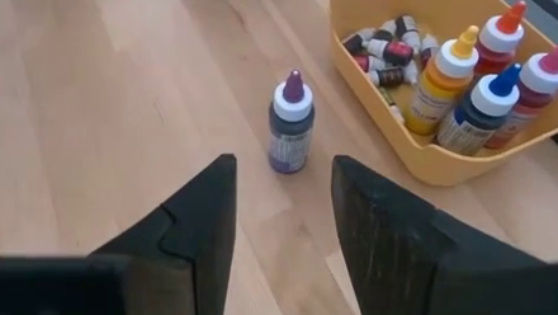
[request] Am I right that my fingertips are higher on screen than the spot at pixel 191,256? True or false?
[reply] true
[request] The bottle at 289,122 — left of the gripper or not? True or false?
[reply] false
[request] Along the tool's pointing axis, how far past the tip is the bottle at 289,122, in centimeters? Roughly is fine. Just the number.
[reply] 18
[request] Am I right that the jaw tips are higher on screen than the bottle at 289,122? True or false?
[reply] false
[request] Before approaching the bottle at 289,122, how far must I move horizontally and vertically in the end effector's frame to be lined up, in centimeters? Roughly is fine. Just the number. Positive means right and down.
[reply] (2, 6)
